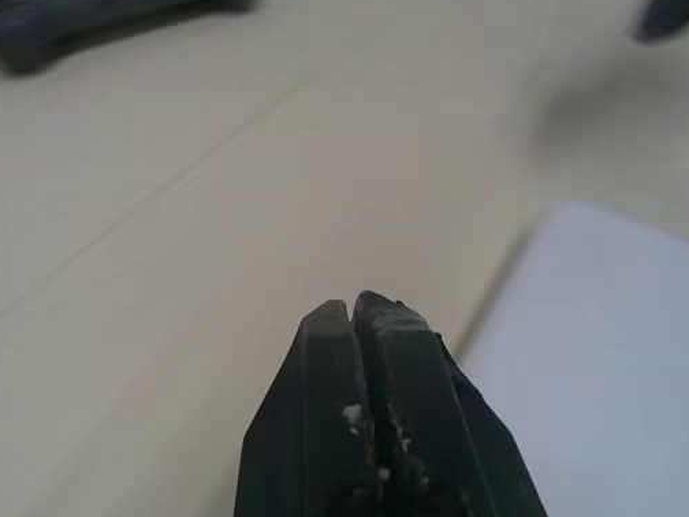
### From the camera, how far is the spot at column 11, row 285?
21.3 centimeters

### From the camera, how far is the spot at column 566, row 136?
31.5 centimeters

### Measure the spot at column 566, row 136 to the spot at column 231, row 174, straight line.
19.0 centimeters

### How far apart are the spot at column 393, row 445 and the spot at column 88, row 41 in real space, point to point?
39.0 centimeters

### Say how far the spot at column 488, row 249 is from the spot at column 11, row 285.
20.3 centimeters

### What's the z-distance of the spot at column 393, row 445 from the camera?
6.2 centimeters

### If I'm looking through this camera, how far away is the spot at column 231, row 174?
27.2 centimeters

